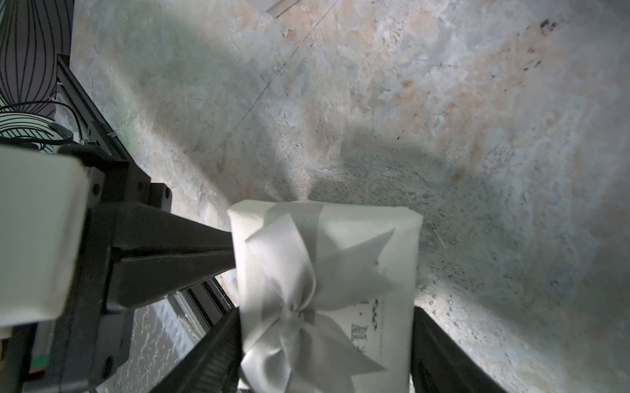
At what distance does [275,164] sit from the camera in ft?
0.572

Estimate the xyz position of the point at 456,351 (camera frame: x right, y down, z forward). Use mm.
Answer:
(42, 45, 68)

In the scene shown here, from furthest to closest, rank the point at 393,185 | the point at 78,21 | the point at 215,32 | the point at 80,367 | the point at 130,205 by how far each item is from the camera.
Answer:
the point at 78,21 > the point at 215,32 > the point at 393,185 > the point at 130,205 > the point at 80,367

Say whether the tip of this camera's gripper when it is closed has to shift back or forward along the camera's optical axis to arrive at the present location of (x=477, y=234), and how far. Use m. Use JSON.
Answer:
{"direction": "forward", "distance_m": 0.018}

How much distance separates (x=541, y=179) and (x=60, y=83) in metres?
0.655

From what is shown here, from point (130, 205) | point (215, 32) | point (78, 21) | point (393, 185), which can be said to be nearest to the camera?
point (130, 205)

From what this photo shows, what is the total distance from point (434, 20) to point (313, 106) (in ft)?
0.263

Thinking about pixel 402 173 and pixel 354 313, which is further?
pixel 402 173

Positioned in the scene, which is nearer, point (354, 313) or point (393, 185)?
point (354, 313)

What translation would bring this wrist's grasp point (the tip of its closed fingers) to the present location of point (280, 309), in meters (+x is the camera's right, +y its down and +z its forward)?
(-0.016, -0.011, -0.013)

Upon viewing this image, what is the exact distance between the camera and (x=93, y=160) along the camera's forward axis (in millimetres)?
111

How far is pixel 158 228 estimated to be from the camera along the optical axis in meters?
0.107

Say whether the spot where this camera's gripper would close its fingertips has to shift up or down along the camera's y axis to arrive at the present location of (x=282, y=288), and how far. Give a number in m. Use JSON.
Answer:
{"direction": "up", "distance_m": 0.019}

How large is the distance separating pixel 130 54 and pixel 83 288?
0.310 meters

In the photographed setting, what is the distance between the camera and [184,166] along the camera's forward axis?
0.774ft

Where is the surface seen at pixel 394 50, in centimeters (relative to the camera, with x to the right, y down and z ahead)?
(4.2, -7.7, 12.6)

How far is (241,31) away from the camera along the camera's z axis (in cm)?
18.3

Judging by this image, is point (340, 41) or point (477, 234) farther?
point (340, 41)

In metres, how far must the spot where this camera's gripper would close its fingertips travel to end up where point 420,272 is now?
0.066

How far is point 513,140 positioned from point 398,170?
5.3 cm

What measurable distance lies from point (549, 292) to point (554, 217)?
0.032 meters

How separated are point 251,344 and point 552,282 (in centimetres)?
13.3

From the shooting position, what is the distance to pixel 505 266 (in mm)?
108

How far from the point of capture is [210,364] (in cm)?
6.7

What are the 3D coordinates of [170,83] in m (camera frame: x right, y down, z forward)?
(-0.163, -0.112, 0.239)

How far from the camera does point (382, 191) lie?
13.5 cm

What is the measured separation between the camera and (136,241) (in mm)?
100
